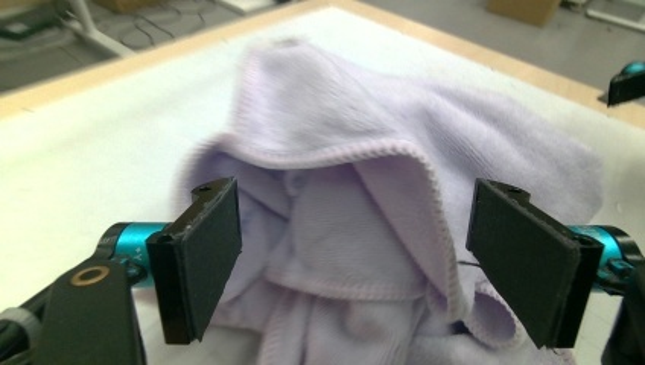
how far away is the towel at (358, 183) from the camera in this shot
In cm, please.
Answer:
About 11.9 centimetres.
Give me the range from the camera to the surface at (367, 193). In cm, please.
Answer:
It's 11.7 centimetres away.
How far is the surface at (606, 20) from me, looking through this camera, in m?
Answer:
Roughly 2.497 metres from the viewpoint.
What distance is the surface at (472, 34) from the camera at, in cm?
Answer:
Roughly 214.1 centimetres from the viewpoint.
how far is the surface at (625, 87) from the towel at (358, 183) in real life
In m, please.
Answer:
About 0.268 metres, straight-line.
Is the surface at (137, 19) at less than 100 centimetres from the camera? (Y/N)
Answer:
N
